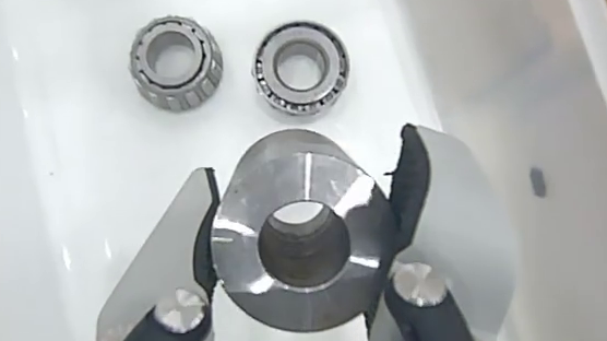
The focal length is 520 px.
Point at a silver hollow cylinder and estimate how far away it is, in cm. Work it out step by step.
Pixel: (305, 251)
Edges: (273, 327), (334, 144)
Apparent span = √((334 - 273)² + (327 - 144)²) = 193 px
Physical span ≈ 4.0 cm
Depth = focal length · physical span / apparent span = 520 · 4.0 / 193 = 10.8 cm
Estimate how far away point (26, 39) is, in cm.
22.5
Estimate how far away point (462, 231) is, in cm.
9.5
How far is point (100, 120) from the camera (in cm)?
22.1
